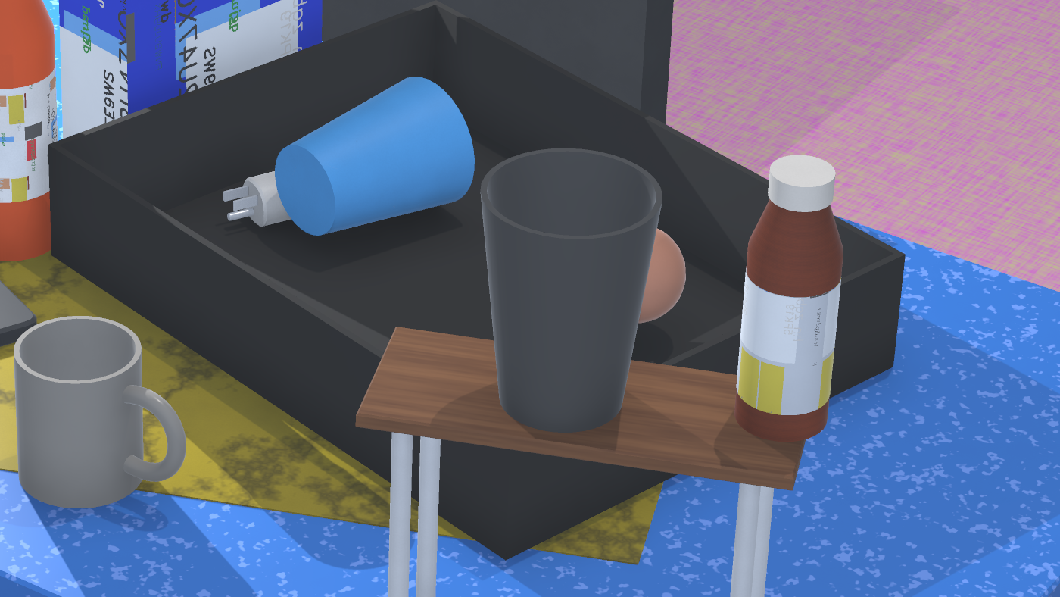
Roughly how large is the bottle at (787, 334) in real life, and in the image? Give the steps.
Actual size ≈ 13.9 cm
Edge pixels: (778, 441), (804, 155)
Size in the image = sqrt((804 - 778)^2 + (441 - 155)^2) = 287 px
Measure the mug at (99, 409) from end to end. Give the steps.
Actual size ≈ 10.1 cm
Edge pixels: (96, 316), (104, 505)
Size in the image = sqrt((104 - 96)^2 + (505 - 316)^2) = 189 px
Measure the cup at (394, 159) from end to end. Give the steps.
Actual size ≈ 11.8 cm
Edge pixels: (291, 218), (464, 120)
Size in the image = sqrt((464 - 291)^2 + (218 - 120)^2) = 199 px
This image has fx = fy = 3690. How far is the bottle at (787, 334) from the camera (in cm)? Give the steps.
Distance = focal length * actual size / size in the image = 3690 * 13.9 / 287 = 178.7 cm
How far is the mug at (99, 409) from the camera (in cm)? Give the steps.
Distance = focal length * actual size / size in the image = 3690 * 10.1 / 189 = 197.2 cm
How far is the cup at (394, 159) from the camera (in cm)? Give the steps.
Distance = focal length * actual size / size in the image = 3690 * 11.8 / 199 = 218.8 cm
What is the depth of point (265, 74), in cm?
223.7
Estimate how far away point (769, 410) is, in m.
1.731
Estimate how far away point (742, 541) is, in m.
1.741
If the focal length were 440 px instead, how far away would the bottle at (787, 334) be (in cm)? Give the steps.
Distance = focal length * actual size / size in the image = 440 * 13.9 / 287 = 21.3 cm
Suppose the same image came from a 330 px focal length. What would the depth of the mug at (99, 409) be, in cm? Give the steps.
Distance = focal length * actual size / size in the image = 330 * 10.1 / 189 = 17.6 cm
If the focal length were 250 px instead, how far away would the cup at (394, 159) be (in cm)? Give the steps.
Distance = focal length * actual size / size in the image = 250 * 11.8 / 199 = 14.8 cm
